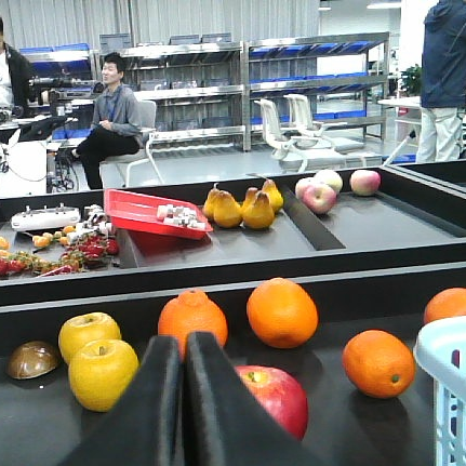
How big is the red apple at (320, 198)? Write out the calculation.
True size ≈ 8.3 cm
Opposite edges: (307, 185), (330, 208)
Size in pixels = √((330 - 307)² + (208 - 185)²) = 33 px
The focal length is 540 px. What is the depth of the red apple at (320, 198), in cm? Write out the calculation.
Distance = focal length · true size / size in pixels = 540 · 8.3 / 33 = 135.8 cm
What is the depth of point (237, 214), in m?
1.30
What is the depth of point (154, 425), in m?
0.08
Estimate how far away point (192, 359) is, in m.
0.10
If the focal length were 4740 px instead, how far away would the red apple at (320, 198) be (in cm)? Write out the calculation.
Distance = focal length · true size / size in pixels = 4740 · 8.3 / 33 = 1192.2 cm
